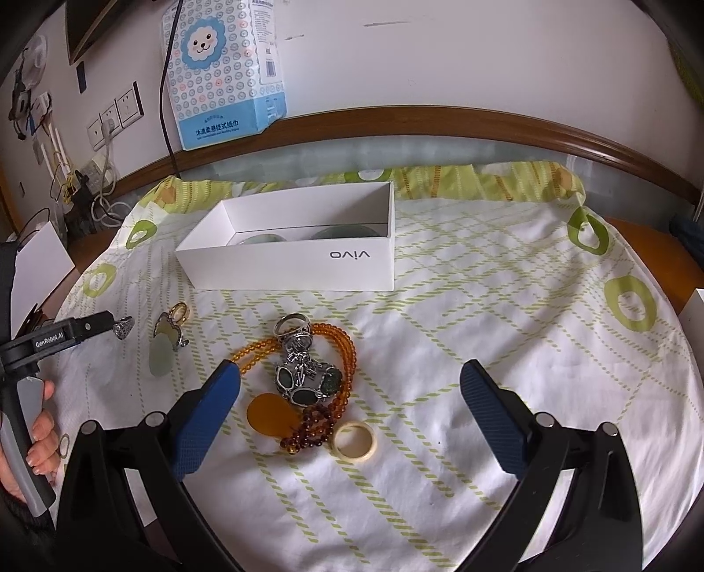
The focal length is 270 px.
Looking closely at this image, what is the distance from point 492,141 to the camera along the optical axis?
0.307m

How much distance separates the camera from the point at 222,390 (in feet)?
0.290

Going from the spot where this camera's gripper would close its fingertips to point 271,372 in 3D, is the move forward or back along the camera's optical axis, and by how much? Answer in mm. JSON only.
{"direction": "forward", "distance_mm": 29}

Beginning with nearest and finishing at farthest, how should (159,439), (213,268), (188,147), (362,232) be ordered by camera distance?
1. (159,439)
2. (213,268)
3. (362,232)
4. (188,147)

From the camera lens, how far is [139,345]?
0.611 ft

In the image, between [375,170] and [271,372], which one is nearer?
[271,372]

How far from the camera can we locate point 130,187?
0.427 metres

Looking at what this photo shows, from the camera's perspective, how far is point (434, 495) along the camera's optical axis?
95mm

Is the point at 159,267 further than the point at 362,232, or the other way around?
the point at 159,267

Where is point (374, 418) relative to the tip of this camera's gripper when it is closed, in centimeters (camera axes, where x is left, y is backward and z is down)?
(-1.1, 0.0, 3.1)

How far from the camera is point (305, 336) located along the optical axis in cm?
16.4

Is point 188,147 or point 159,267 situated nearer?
point 159,267

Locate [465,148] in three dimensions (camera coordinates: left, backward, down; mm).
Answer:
(-164, -324, -199)

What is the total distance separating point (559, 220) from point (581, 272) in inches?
3.69

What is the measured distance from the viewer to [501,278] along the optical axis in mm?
187

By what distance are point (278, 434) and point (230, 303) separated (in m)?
0.125

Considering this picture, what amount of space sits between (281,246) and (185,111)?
12.07 inches

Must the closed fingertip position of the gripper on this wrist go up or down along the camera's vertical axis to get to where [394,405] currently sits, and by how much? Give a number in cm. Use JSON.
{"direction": "down", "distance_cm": 2.5}

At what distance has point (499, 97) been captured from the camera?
257 mm

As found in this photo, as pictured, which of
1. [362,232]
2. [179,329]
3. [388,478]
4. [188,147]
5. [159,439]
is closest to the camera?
[159,439]

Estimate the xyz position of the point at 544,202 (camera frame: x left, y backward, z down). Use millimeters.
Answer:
(-241, -260, -107)

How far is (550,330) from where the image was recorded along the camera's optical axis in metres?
0.139

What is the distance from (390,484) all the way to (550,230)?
0.274 m

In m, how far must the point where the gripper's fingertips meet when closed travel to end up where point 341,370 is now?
0.027

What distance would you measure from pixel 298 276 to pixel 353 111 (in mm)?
244

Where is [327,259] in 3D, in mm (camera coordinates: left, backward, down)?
(15, -182, -20)

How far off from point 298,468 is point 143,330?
19.8 cm
